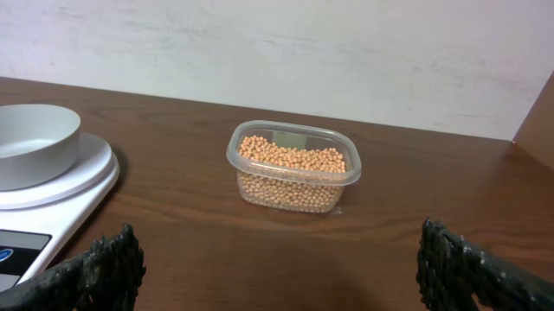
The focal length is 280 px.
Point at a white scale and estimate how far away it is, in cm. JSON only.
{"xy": [47, 208], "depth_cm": 27.9}
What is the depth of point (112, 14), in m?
0.52
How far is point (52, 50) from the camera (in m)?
0.55
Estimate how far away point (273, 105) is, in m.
0.61
